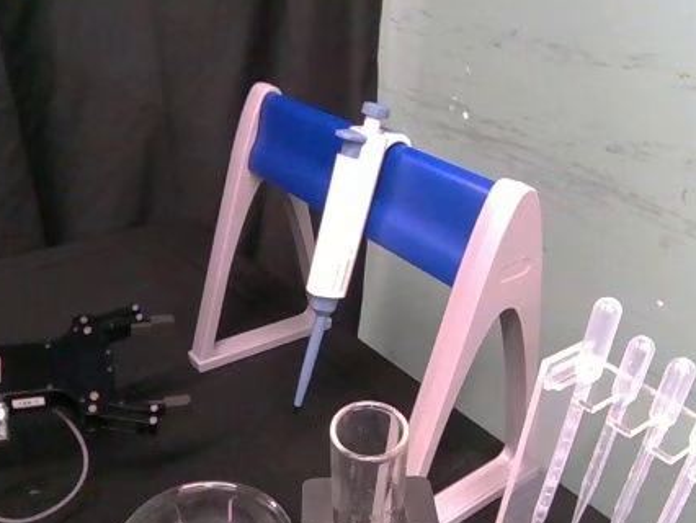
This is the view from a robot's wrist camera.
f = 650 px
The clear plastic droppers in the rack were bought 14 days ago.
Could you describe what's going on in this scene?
It looks like a lab-style setup on a dark surface, with a white and blue pipette hanging from a stand that has a blue bar and pale legs. Clear glassware sits at the front, and a rack of clear plastic droppers stands on the right. A black robotic gripper reaches in from the left, with a dark curtain and a pale panel behind.

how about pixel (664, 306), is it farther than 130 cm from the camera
Nope

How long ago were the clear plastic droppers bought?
14 days ago

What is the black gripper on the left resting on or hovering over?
A black surface

